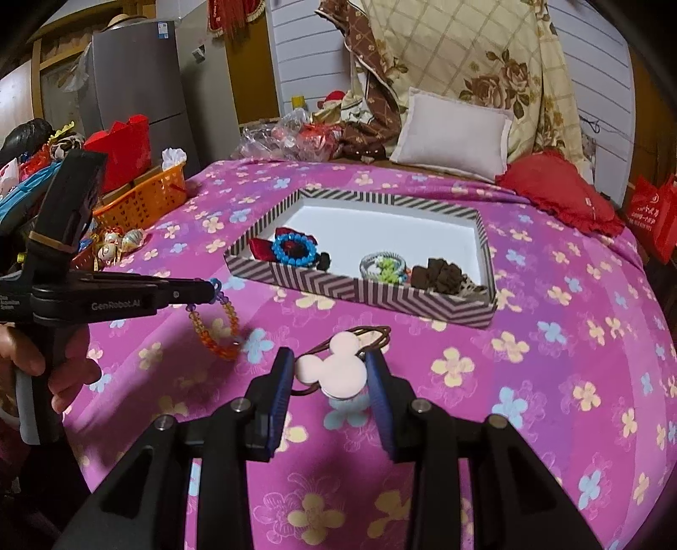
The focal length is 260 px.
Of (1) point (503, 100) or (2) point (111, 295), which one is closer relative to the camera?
(2) point (111, 295)

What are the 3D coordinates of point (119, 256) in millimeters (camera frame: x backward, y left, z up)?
(-442, 469, 75)

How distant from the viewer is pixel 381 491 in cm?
13.9

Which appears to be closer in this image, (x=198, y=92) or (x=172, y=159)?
(x=172, y=159)

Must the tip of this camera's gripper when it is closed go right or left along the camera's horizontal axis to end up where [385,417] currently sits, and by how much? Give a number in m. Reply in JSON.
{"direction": "right", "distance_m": 0.018}

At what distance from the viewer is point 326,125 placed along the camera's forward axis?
2.988ft

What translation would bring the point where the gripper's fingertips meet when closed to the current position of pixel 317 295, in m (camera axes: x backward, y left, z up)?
(-0.170, 0.012, 0.029)

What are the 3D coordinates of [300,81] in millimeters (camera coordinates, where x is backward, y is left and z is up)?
(-982, 133, 1044)

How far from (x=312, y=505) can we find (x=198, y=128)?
2107 millimetres

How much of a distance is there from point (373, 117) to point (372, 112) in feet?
0.070

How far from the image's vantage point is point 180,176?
587 millimetres

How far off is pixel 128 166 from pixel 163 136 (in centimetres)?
87.1

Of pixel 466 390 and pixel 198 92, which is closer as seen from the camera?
pixel 466 390

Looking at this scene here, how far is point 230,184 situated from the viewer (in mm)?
681

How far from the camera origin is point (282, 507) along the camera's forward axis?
0.441 feet

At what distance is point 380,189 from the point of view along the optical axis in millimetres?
476

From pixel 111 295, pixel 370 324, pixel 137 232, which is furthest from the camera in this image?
pixel 137 232

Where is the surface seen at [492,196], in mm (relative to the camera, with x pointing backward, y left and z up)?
(-453, -360, 203)

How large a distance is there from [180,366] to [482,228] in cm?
42.1

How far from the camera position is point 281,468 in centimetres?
15.9

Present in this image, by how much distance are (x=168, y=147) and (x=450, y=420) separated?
162.2 centimetres

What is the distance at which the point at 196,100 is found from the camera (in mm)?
1304

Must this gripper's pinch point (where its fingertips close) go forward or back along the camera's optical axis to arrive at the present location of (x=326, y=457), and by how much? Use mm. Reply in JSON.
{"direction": "forward", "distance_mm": 35}

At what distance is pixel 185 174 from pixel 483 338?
5.316ft

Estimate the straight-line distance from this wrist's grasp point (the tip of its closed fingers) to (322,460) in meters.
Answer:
0.097

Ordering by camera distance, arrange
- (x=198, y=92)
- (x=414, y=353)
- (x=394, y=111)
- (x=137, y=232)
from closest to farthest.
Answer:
(x=414, y=353) → (x=137, y=232) → (x=394, y=111) → (x=198, y=92)

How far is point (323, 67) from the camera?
88.4 cm
